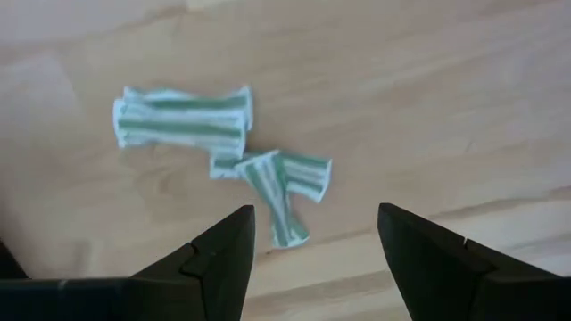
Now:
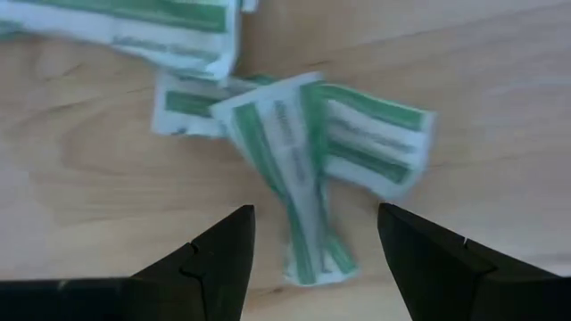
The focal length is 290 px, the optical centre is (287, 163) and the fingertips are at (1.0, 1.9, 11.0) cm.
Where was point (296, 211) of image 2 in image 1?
[274, 209]
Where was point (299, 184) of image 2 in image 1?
[275, 196]
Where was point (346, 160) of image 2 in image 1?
[295, 184]
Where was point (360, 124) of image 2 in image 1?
[299, 168]
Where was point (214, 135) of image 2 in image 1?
[236, 176]
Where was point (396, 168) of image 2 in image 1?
[317, 185]
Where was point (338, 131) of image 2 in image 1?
[290, 172]
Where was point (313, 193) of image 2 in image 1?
[282, 200]
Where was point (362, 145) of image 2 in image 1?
[301, 177]
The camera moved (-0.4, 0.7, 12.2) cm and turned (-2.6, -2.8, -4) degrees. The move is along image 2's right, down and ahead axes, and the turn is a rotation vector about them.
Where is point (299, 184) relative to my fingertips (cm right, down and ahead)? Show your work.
Match in image 1: (275, 196)
Lens distortion: small
Corrected for the turn = (275, 196) rotated by (2.6, 2.8, 4) degrees = (287, 182)
Parallax in x = 287 - 299 = -12 px
Pixels from centre = 287 - 287 = 0 px
Depth = (focal length * move right - pixels from centre * move ahead) / parallax = (290 * (-0.4) - 0 * 12.2) / (-12) = (-116 - 0) / (-12) = -116 / (-12) = 9.7 cm
Right of the camera = (x - centre x) * depth / focal length = (299 - 287) * 9.7 / 290 = 0.4 cm
Down from the camera = (y - centre y) * depth / focal length = (184 - 163) * 9.7 / 290 = 0.7 cm
Offset = (right, down, depth) - fingertips = (0.4, 0.7, 9.7) - (1.0, 1.9, 11.0) = (-0.6, -1.2, -1.3) cm
Would the fingertips close on that exact spot? maybe
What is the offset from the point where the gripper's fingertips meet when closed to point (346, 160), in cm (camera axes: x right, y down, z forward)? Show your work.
Match in image 1: (295, 184)
Lens distortion: small
Corrected for the turn = (295, 184) rotated by (2.6, 2.8, 4) degrees = (308, 172)
Parallax in x = 308 - 346 = -38 px
Pixels from centre = 308 - 287 = 21 px
Depth = (focal length * move right - pixels from centre * move ahead) / parallax = (290 * (-0.4) - 21 * 12.2) / (-38) = (-116 - 256.2) / (-38) = -372.2 / (-38) = 9.8 cm
Right of the camera = (x - centre x) * depth / focal length = (346 - 287) * 9.8 / 290 = 2.0 cm
Down from the camera = (y - centre y) * depth / focal length = (160 - 163) * 9.8 / 290 = -0.1 cm
Offset = (right, down, depth) - fingertips = (2.0, -0.1, 9.8) - (1.0, 1.9, 11.0) = (1.0, -2.0, -1.2) cm
Would the fingertips close on that exact spot? no
